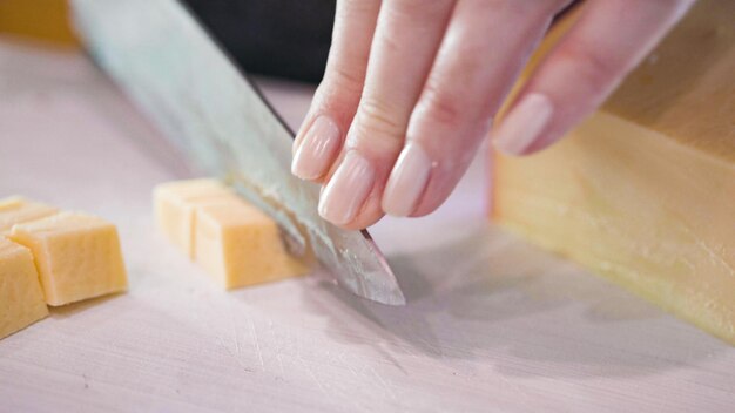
Width-wise, the cheese cube at (x=74, y=256) comes in at 1.8 centimetres.
The camera is separated from the cheese cube at (x=74, y=256) by 21.3 centimetres.
